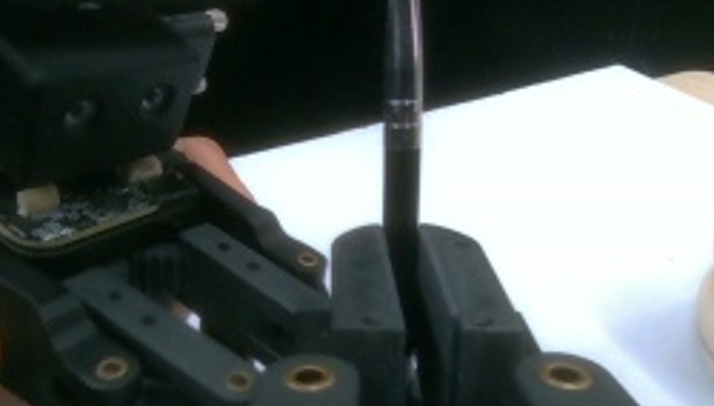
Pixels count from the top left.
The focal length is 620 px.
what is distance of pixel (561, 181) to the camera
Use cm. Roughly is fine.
~41 cm.
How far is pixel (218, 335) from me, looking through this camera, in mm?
~155 mm.
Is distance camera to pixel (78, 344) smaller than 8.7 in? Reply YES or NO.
YES.
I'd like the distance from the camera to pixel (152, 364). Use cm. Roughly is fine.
~11 cm.
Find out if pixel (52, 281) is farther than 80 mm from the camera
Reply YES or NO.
YES.
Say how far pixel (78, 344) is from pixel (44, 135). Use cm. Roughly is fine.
~5 cm.
